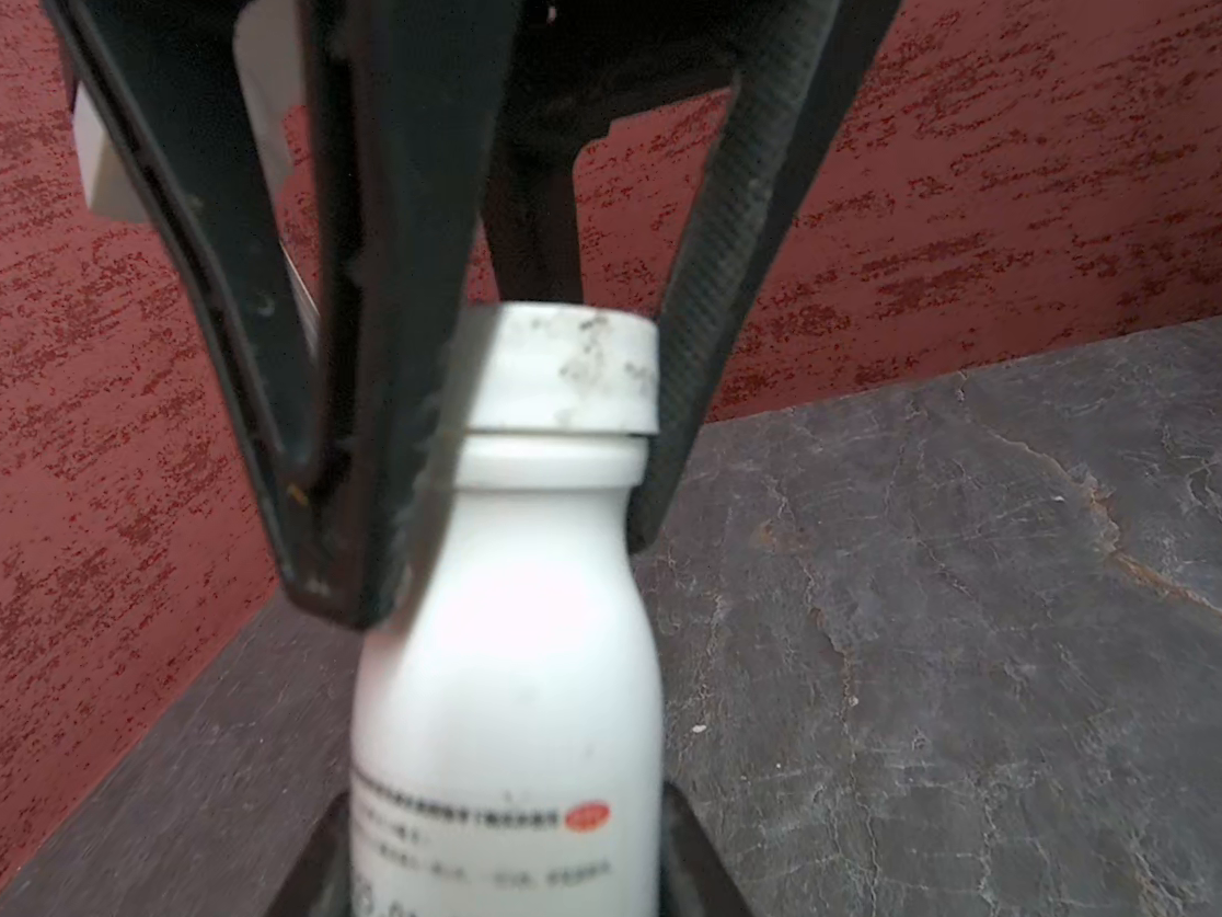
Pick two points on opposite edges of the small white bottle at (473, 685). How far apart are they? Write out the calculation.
True span ≈ 3.1 cm
Edge pixels: (354, 684), (661, 689)
Span in the image = √((661 - 354)² + (689 - 684)²) = 307 px
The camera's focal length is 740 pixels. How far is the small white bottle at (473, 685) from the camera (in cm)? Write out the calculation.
Depth = focal length · true span / span in the image = 740 · 3.1 / 307 = 7.5 cm
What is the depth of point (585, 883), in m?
0.07
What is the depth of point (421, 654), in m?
0.07
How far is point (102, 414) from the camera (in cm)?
60.2
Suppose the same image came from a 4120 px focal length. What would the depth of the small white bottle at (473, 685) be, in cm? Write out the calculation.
Depth = focal length · true span / span in the image = 4120 · 3.1 / 307 = 41.6 cm
